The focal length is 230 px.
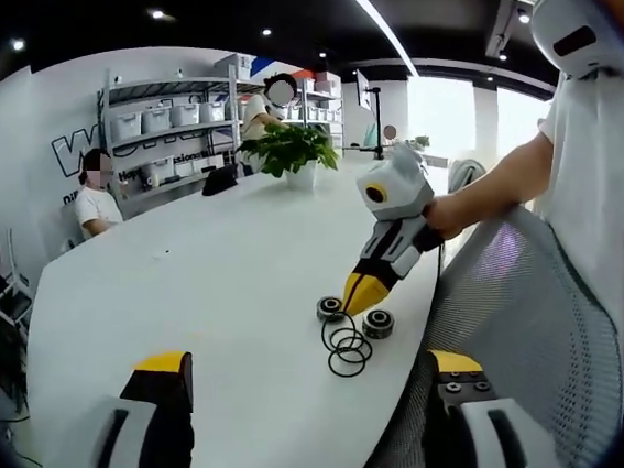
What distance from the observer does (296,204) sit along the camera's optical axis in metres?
0.813

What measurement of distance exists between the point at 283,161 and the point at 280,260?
601 mm

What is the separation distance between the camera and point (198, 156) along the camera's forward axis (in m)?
2.764

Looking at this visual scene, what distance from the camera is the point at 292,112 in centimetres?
351.3

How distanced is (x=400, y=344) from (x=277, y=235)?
0.407m

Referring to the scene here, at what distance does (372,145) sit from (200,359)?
2347 millimetres

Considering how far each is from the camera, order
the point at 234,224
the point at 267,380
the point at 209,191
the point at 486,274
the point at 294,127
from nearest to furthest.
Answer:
the point at 267,380 → the point at 486,274 → the point at 234,224 → the point at 294,127 → the point at 209,191

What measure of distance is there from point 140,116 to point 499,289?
255.9 cm

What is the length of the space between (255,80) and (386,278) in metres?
3.243

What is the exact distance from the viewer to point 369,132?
2158 mm

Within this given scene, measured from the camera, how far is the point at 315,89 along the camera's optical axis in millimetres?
4035

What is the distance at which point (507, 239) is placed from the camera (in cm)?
23.5

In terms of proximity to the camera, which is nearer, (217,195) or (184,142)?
(217,195)

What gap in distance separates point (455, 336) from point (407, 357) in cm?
6.7

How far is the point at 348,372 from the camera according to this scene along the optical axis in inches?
8.87

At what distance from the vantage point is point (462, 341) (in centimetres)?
21.0

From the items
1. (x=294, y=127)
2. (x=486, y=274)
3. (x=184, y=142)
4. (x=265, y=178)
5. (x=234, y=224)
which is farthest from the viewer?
(x=184, y=142)

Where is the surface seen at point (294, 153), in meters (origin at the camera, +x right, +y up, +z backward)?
(-0.073, 0.332, -0.921)

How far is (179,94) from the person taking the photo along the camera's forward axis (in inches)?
87.04

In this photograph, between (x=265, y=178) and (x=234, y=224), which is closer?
(x=234, y=224)

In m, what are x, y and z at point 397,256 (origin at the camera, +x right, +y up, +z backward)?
(0.088, -0.022, -0.227)

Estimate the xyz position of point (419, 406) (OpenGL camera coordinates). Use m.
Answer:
(0.110, -0.174, -0.170)

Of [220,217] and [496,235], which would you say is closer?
[496,235]
